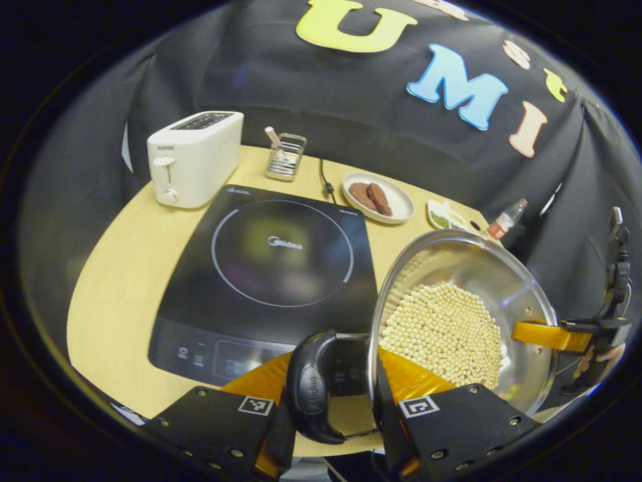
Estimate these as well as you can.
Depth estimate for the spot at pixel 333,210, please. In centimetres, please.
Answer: 41.1
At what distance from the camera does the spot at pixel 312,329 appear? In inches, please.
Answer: 9.3
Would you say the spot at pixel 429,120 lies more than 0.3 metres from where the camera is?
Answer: Yes.
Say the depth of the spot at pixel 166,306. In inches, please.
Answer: 7.7
